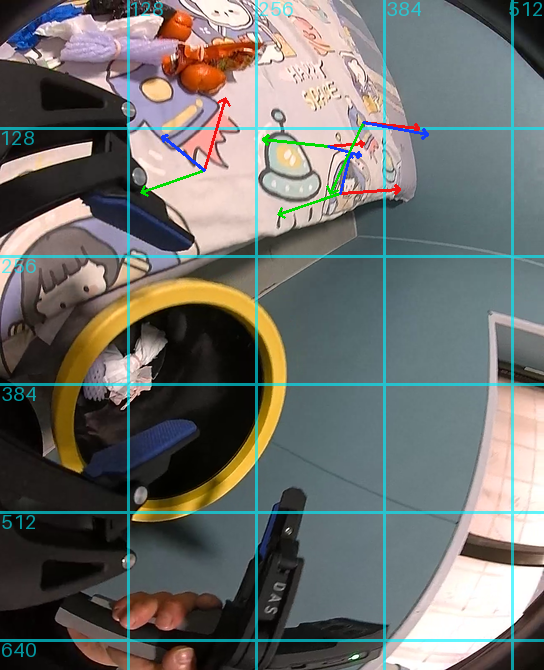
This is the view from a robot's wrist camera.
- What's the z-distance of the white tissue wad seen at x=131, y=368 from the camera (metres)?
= 0.384
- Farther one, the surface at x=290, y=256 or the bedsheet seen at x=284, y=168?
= surface at x=290, y=256
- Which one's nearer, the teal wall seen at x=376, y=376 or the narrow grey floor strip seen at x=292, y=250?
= teal wall
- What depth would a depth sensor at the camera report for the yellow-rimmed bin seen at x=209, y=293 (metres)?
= 0.219
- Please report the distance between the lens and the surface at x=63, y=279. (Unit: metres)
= 0.173
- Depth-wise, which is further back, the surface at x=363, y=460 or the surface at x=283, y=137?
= surface at x=363, y=460
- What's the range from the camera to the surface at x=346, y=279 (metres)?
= 1.007
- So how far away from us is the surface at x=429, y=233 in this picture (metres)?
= 1.219
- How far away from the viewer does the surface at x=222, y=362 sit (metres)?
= 0.356
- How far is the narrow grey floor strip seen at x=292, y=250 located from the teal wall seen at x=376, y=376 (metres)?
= 0.781
